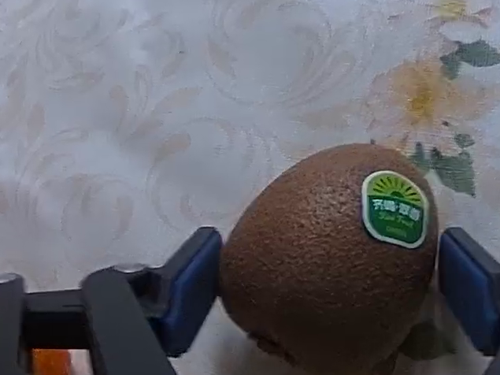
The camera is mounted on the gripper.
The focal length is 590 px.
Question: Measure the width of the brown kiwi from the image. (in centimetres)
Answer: 4.3 cm

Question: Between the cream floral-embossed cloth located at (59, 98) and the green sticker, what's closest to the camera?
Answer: the green sticker

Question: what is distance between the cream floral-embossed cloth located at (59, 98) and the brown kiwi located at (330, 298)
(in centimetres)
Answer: 16.1 cm

